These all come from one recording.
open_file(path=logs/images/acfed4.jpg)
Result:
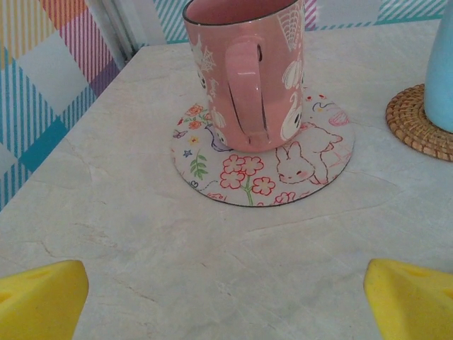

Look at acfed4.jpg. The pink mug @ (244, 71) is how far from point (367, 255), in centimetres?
Roughly 14 cm.
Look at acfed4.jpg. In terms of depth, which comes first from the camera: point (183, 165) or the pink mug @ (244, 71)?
The pink mug @ (244, 71).
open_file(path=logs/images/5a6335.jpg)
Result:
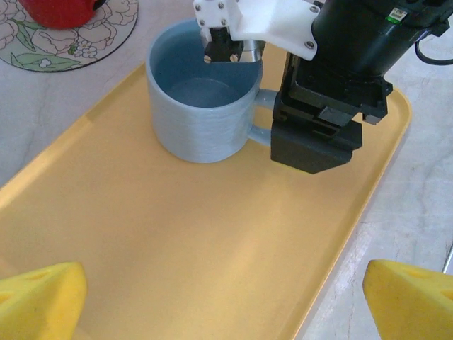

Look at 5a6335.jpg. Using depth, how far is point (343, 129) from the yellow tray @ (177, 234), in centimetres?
Roughly 16 cm.
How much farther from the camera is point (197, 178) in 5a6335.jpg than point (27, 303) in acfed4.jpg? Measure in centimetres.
20 cm.
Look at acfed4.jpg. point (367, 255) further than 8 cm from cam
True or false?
True.
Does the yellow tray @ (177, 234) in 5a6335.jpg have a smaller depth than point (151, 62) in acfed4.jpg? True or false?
True.
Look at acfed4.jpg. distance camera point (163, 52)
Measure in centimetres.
Roughly 45 cm.
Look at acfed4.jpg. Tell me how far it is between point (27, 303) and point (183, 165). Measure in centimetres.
Roughly 20 cm.
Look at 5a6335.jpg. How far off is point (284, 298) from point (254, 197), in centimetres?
Roughly 9 cm.
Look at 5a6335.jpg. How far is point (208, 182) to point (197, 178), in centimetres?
Roughly 1 cm.
